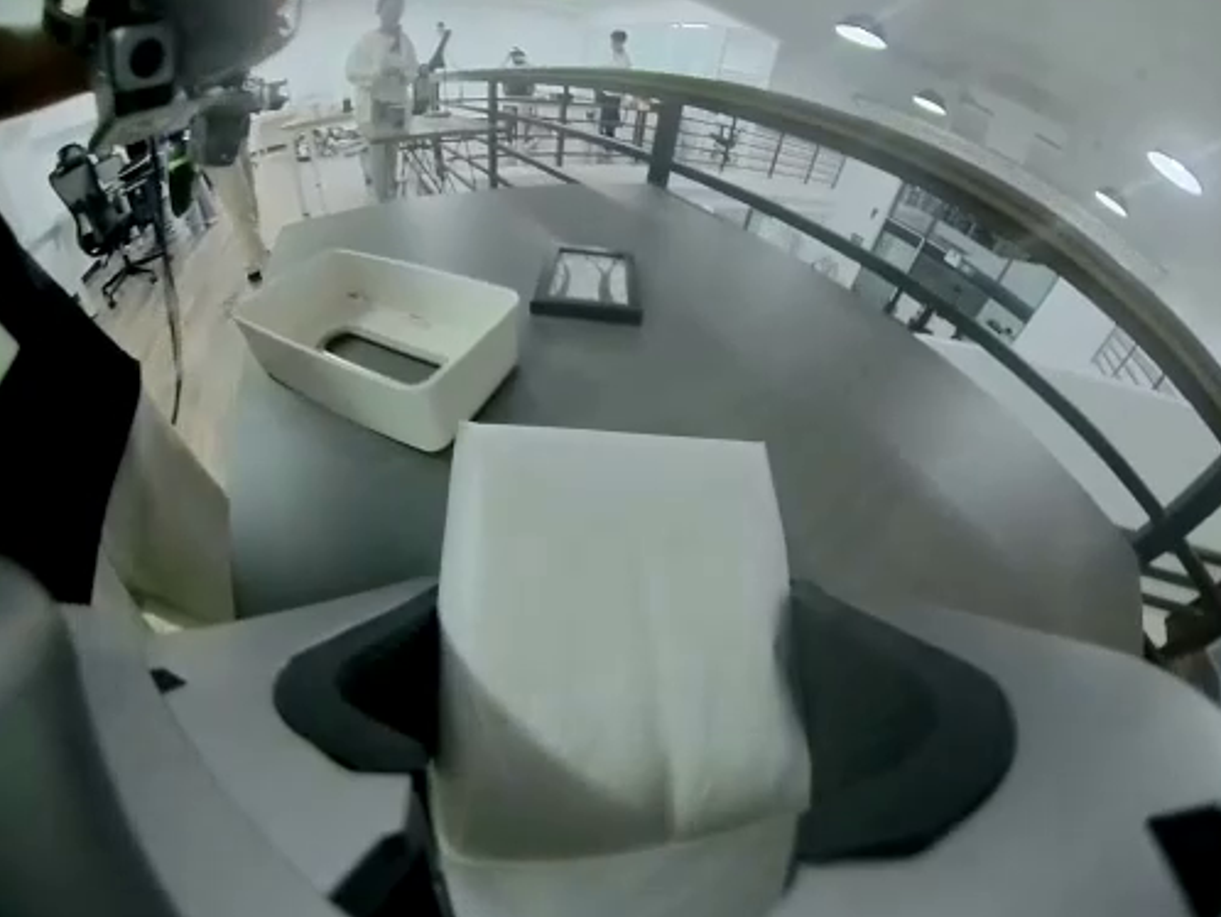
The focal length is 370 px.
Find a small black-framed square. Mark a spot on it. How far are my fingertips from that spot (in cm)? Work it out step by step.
Where the fingertips would meet: pixel (605, 585), depth ~ 10.7 cm
Small black-framed square: pixel (584, 285), depth ~ 40.6 cm
Ahead = object depth - fingertip depth = 40.6 - 10.7 = 29.9 cm
Right of the fingertips ~ -4.3 cm
Down from the fingertips ~ -19.5 cm
Straight-line distance = sqrt(ahead**2 + right**2 + down**2) = sqrt(29.9**2 + (-4.3)**2 + (-19.5)**2) = 36.0 cm
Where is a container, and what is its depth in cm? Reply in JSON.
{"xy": [403, 400], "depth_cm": 20.4}
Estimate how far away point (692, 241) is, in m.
0.592
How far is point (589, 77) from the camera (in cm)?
100.0
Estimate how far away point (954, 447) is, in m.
0.342
